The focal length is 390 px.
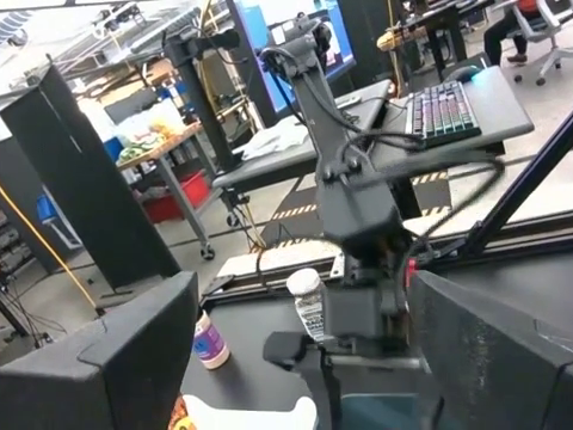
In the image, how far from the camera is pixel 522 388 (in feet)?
0.21

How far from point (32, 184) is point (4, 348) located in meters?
1.68

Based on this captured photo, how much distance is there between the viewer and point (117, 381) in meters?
0.06

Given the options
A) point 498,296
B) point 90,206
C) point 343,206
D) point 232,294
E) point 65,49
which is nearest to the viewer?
point 343,206

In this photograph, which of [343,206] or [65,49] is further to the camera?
[65,49]

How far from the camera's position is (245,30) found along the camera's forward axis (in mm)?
891

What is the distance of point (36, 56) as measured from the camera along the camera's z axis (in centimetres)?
495.2

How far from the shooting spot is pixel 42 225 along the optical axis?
4086mm

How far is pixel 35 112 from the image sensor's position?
2801mm

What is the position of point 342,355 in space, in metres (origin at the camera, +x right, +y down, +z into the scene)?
(0.048, 0.123, 0.339)

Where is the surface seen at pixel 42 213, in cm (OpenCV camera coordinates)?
(-260.5, -1.9, 398.2)

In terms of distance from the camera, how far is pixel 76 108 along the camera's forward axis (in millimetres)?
2500

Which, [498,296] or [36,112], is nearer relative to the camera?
[498,296]

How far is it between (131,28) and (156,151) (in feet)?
10.25

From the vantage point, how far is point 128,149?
10.031 feet

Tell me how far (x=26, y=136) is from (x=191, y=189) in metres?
1.35

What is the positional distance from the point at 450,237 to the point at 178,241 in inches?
134.14

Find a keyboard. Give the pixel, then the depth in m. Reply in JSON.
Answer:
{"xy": [443, 114], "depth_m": 0.968}
